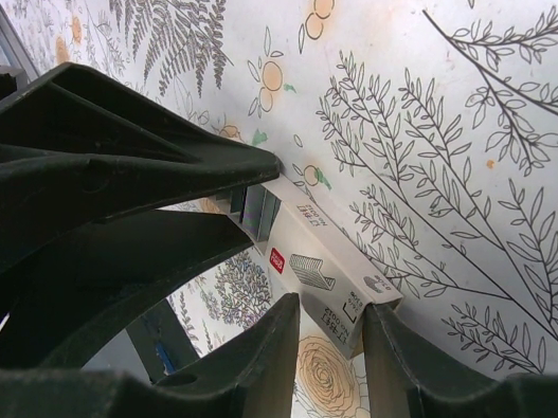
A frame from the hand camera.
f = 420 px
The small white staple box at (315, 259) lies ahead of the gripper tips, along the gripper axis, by 0.010 metres.
